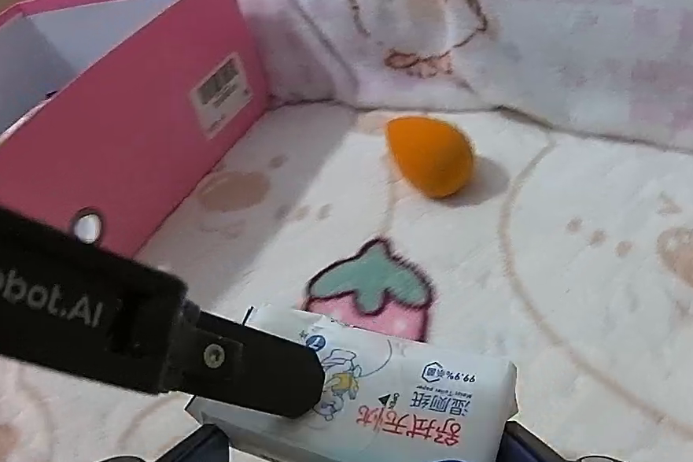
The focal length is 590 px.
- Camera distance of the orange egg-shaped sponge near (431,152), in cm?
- 29 cm
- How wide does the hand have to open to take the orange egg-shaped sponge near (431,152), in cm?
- 4 cm
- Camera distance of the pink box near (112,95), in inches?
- 11 in
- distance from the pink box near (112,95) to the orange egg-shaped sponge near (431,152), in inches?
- 7 in
